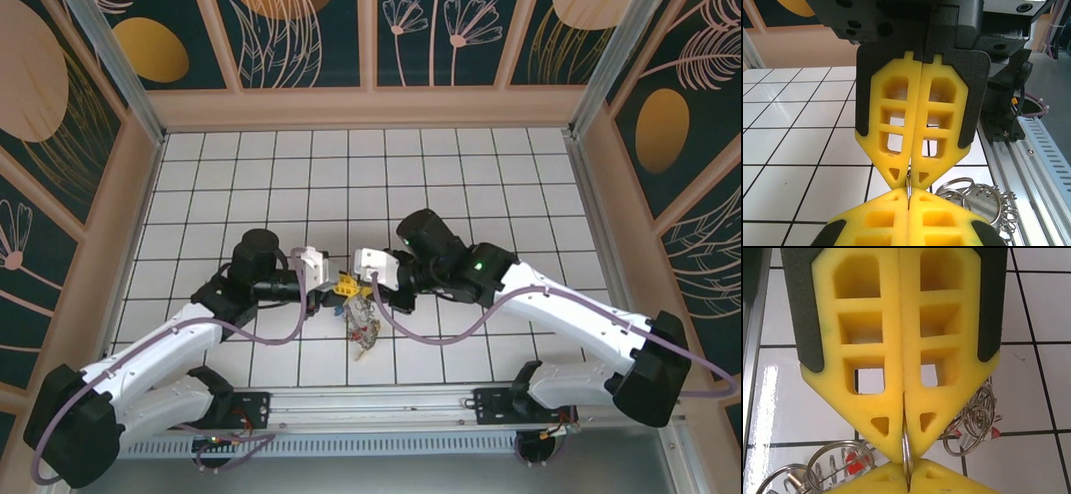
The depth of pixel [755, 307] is 322 millimeters.
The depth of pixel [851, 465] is 275 millimeters.
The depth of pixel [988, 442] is 299 millimeters.
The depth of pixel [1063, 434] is 311 millimeters.
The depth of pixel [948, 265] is 75 millimeters.
